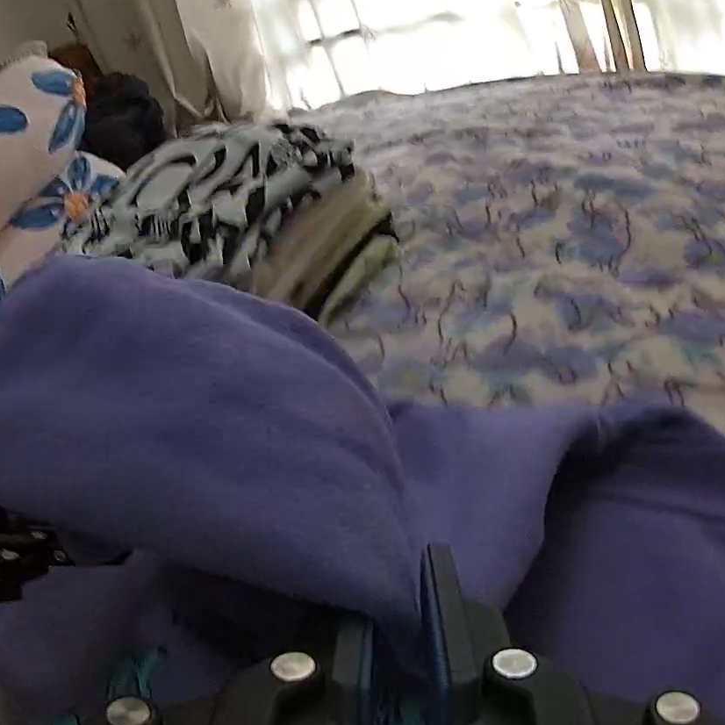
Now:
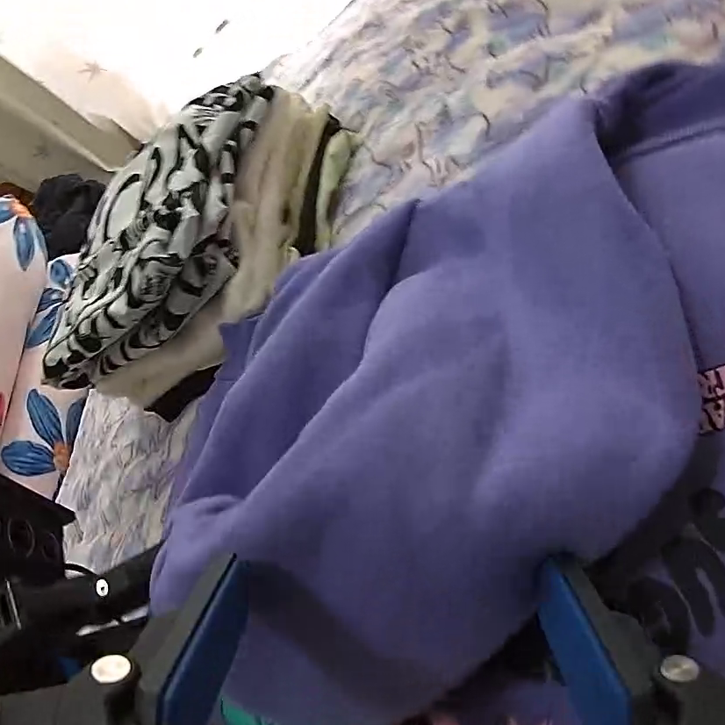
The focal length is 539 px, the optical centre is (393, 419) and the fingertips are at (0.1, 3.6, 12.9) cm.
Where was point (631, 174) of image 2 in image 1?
[593, 518]
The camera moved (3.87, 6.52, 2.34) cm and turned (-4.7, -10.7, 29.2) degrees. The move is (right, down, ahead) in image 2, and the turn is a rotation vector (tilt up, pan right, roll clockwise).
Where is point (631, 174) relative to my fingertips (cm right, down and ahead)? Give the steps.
Same point in image 1: (593, 518)
Lens distortion: too large to triangulate
Depth ~ 18.8 cm
Right of the camera ~ 9.7 cm
Down from the camera ~ -10.0 cm
Offset = (right, down, depth) - fingertips = (9.7, -10.0, 18.8) - (0.1, 3.6, 12.9) = (9.6, -13.6, 5.9) cm
Is that point where the fingertips would close? no
